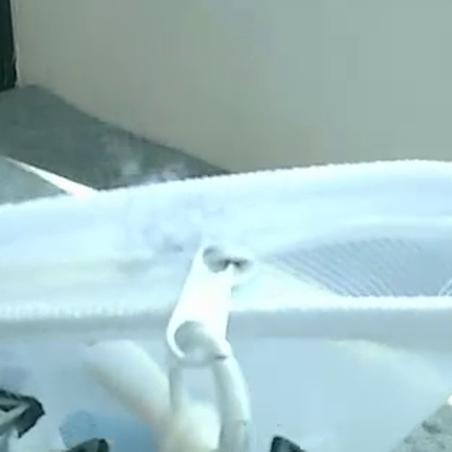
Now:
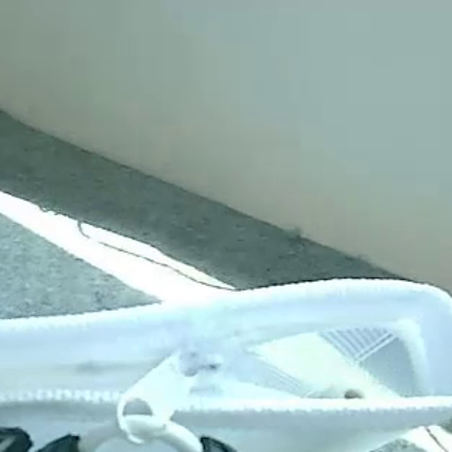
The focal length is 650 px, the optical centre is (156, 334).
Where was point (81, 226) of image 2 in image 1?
hidden
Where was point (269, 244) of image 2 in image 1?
hidden
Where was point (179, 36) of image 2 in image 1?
[245, 20]
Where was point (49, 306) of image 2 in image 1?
hidden
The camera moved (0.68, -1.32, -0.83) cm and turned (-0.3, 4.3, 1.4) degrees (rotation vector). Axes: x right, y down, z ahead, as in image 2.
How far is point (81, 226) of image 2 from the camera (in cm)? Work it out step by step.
Same point in image 1: hidden, so can't triangulate
Estimated depth ≈ 53.1 cm
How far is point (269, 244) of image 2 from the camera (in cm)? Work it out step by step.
Same point in image 1: hidden, so can't triangulate
Estimated depth ≈ 52.5 cm
